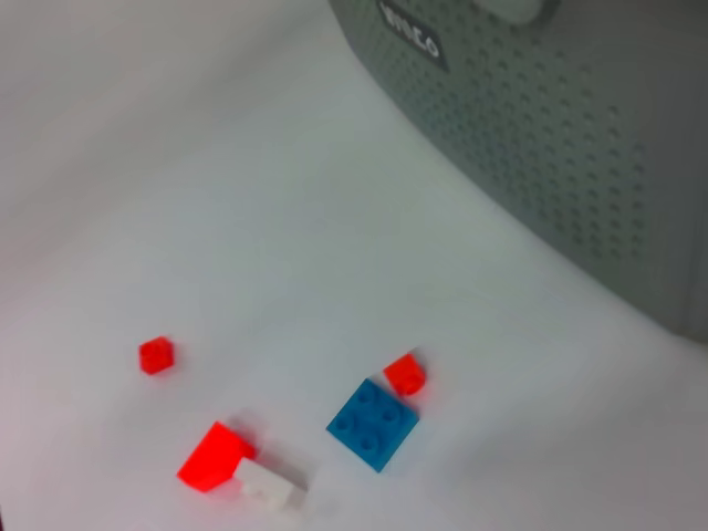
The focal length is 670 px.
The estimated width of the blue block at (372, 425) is 3.2 cm.
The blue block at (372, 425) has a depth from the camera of 30.9 cm.
